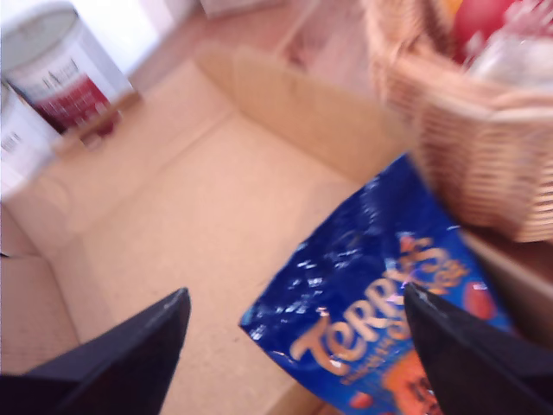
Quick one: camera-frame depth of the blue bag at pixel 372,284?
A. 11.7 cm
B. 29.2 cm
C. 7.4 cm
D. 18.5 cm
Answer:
D
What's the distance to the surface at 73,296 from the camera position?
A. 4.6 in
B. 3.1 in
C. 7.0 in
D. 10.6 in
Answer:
D
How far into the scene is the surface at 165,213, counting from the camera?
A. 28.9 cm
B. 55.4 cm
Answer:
A
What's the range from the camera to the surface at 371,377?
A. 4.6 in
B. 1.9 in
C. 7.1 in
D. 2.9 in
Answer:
C
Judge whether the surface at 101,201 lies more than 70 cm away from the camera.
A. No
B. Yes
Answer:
A
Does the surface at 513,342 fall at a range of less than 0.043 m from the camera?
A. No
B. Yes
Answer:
A
